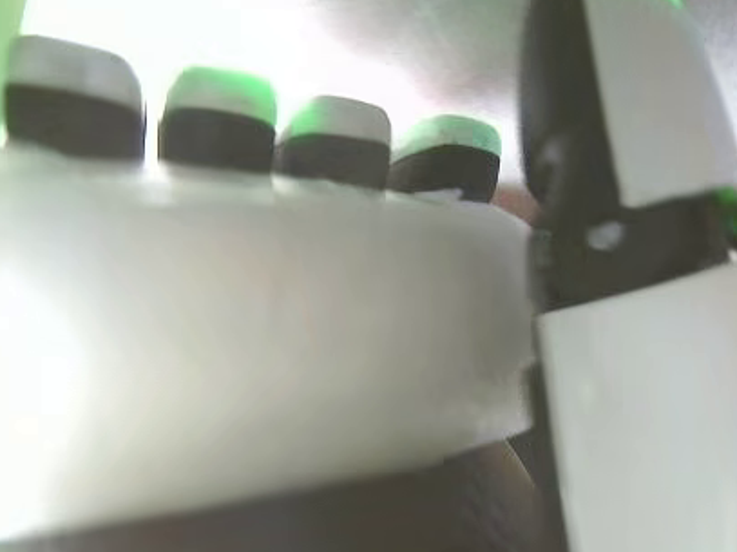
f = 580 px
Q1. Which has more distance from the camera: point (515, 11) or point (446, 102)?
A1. point (446, 102)

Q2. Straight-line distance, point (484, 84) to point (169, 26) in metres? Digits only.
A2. 0.065

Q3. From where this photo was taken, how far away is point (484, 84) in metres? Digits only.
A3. 0.130

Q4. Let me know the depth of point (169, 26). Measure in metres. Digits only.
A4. 0.123

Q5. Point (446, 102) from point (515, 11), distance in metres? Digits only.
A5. 0.031

